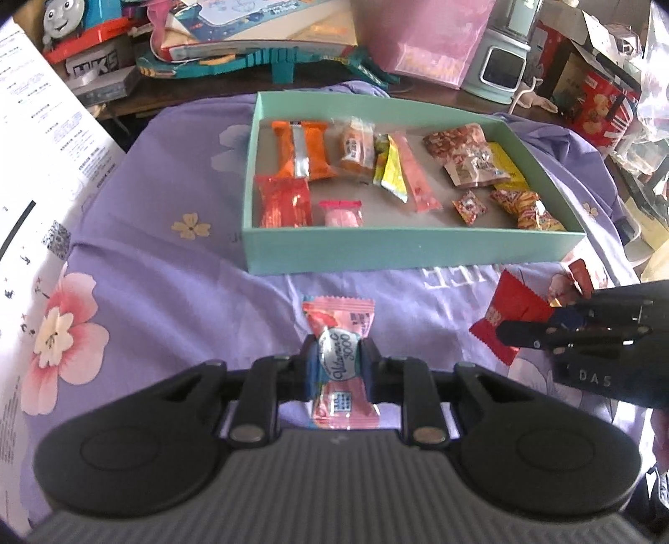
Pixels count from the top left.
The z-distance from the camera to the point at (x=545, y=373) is 0.24 metres.
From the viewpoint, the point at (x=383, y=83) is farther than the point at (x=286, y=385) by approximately 0.40 metres.
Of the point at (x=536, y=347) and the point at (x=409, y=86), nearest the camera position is the point at (x=536, y=347).
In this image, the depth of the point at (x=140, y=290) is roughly 0.23 metres.
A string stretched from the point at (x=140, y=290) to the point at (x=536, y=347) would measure 0.30 metres.
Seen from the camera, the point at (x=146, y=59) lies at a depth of 0.35 metres.
